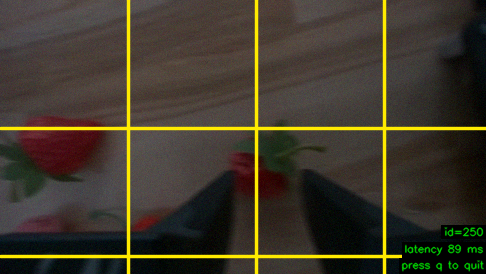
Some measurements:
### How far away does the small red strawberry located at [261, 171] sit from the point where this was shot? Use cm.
12

